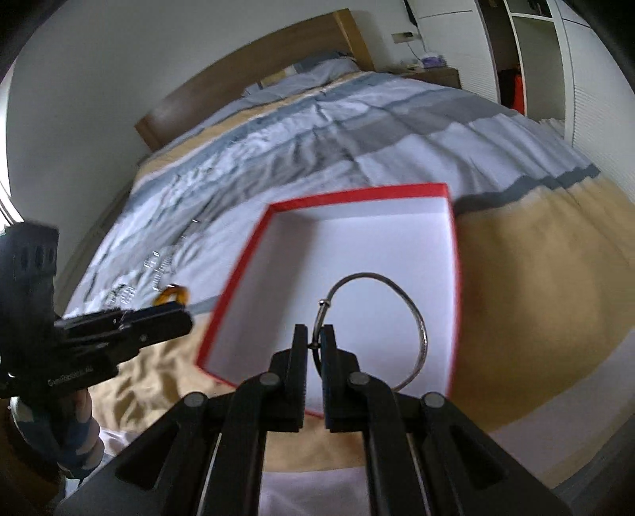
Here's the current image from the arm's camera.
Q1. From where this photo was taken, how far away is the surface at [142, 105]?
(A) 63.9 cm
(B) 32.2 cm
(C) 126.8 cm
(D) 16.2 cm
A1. (C) 126.8 cm

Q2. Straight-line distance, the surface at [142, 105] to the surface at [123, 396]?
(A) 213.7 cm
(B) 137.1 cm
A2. (A) 213.7 cm

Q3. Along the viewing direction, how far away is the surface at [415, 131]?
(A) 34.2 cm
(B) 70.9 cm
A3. (A) 34.2 cm

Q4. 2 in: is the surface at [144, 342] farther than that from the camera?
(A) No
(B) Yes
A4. (B) Yes

